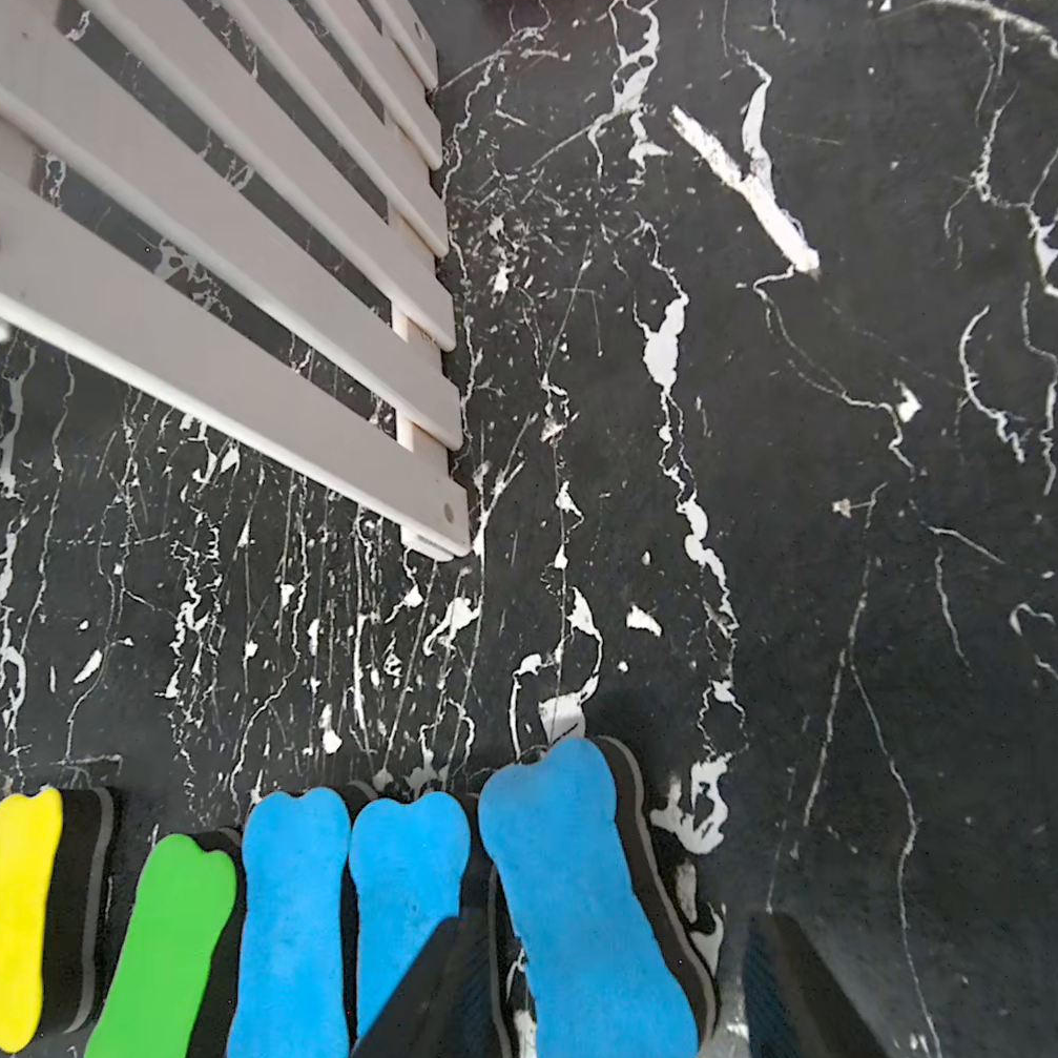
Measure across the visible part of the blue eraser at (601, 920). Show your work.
Physical size ≈ 3.5 cm
Edge pixels: (523, 944), (666, 902)
Size in pixels = sqrt((666 - 523)^2 + (944 - 902)^2) = 149 px
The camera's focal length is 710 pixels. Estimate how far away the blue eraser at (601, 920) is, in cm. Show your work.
Depth = focal length * physical size / size in pixels = 710 * 3.5 / 149 = 16.7 cm
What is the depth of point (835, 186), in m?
0.208
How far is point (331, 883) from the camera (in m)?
0.190
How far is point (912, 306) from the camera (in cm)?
19.1
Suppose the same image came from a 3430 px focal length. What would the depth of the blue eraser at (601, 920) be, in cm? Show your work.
Depth = focal length * physical size / size in pixels = 3430 * 3.5 / 149 = 80.6 cm
